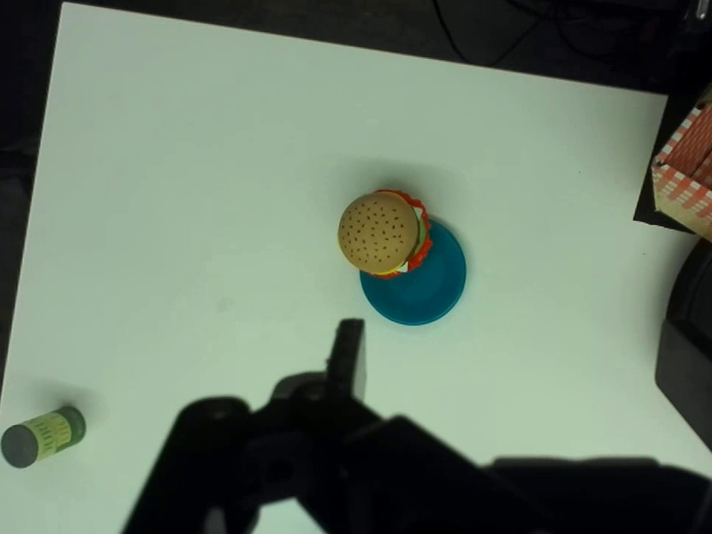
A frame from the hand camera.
Give me the difference in range between the spot at pixel <676, 262> and the spot at pixel <678, 147>, the first being farther. Answer in cm.
10.4 centimetres
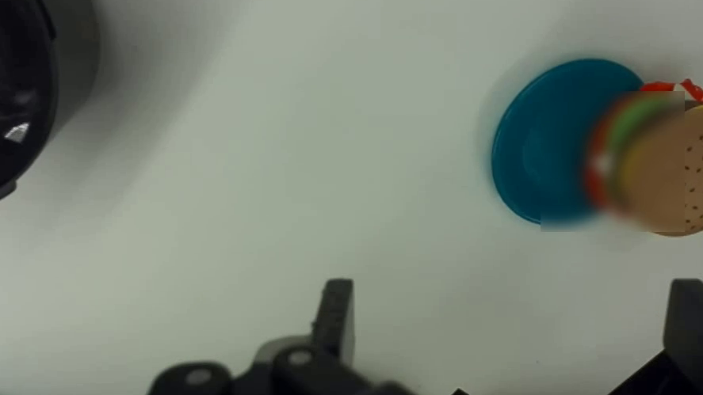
Give me the difference in range between the spot at pixel <59, 283> and the spot at pixel <466, 16>, the first being farther. Answer in cm.
4.7 centimetres
